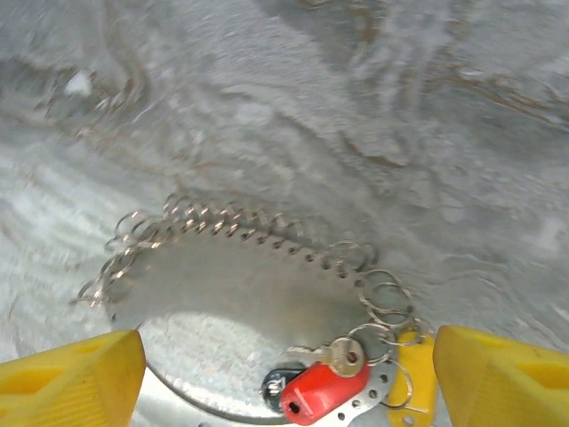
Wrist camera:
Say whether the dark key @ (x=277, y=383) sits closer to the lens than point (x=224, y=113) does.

Yep

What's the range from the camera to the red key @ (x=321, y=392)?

Estimated at 16.6 cm.

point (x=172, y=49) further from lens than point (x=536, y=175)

Yep

